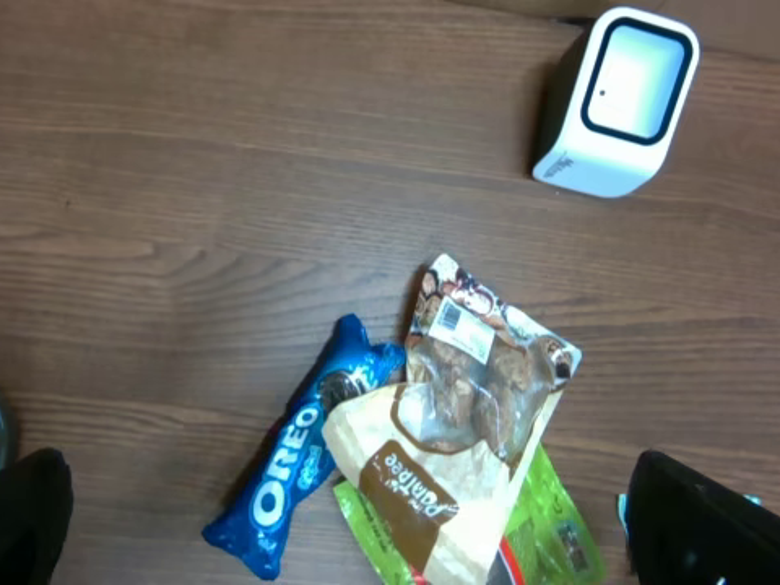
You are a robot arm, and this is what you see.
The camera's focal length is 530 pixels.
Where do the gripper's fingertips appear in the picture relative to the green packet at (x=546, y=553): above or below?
Above.

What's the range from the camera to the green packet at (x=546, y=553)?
Approximately 40.0 centimetres.

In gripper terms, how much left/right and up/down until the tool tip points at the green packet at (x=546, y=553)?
15.7 centimetres right, then 28.2 centimetres down.

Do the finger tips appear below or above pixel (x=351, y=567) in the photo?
Above.

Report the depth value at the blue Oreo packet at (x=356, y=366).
Approximately 38.8 centimetres.

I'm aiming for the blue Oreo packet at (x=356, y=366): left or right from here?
Right.

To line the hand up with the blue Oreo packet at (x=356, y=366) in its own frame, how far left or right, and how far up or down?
1.1 centimetres right, then 14.6 centimetres down.

